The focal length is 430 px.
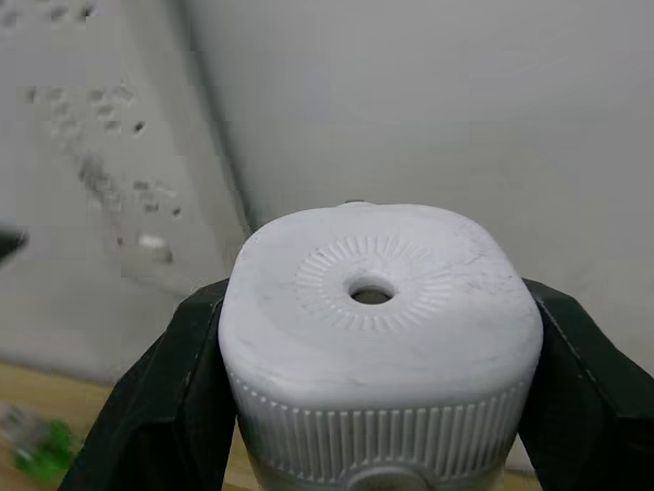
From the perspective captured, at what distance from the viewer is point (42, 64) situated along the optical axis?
0.595ft

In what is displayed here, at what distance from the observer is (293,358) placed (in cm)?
6.3

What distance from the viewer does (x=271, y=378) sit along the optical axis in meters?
0.062

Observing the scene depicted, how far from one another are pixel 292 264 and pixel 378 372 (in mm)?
30

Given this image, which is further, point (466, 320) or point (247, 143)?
point (247, 143)

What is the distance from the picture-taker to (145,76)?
0.168 meters

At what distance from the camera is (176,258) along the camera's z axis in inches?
9.35

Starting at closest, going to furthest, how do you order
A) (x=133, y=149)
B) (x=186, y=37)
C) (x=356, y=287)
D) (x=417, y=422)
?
1. (x=417, y=422)
2. (x=356, y=287)
3. (x=186, y=37)
4. (x=133, y=149)

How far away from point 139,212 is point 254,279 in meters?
0.170

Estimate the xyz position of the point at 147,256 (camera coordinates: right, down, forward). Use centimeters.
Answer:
(-10.3, 0.6, 24.5)

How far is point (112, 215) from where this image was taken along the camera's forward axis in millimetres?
238

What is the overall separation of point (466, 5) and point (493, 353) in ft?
0.428

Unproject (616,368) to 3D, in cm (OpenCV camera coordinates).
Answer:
(4.3, 1.8, 6.2)

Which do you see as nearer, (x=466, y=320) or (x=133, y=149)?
(x=466, y=320)

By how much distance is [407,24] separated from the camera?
15.5 cm

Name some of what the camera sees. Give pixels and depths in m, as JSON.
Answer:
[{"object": "mosquito repellent heater", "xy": [371, 341], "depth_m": 0.066}]

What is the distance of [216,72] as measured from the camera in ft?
0.619

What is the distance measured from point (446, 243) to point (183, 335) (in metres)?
0.053
